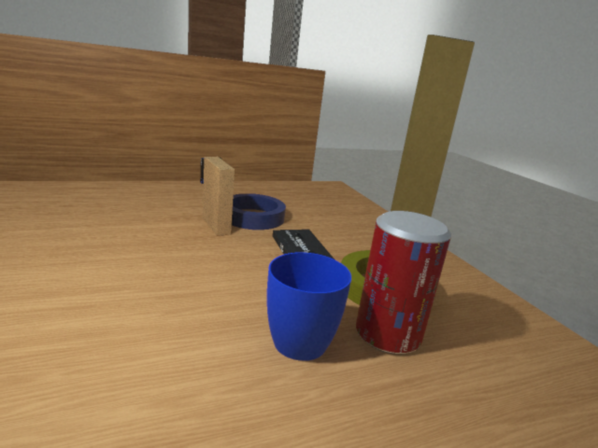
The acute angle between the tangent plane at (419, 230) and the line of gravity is 89°.
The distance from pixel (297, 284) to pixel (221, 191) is 21.8 cm.
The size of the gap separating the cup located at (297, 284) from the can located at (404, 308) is 2.3 cm.
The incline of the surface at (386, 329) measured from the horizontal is 90°.
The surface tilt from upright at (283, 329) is 9°.
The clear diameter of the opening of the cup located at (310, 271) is 6.9 cm.
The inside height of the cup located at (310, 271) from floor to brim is 7.1 cm.
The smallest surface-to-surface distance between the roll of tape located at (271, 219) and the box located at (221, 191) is 0.8 cm.
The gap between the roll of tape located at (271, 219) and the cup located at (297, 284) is 23.1 cm.
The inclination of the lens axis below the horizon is 22°.
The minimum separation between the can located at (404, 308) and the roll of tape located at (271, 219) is 24.1 cm.
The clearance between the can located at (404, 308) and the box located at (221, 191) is 24.4 cm.
